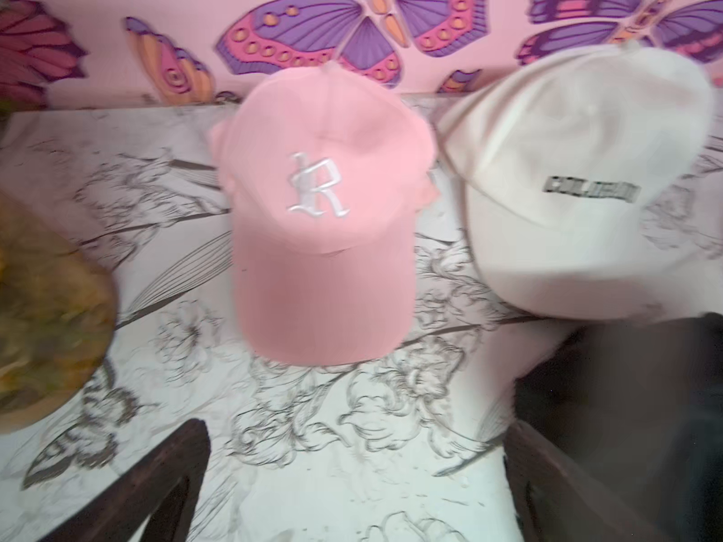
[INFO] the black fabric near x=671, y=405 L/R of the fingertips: right
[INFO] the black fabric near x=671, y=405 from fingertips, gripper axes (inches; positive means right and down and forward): (7.0, 2.2, 2.3)
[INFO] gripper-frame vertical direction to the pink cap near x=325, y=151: up
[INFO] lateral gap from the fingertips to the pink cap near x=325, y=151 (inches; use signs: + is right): -0.8
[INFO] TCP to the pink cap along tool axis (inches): 5.9
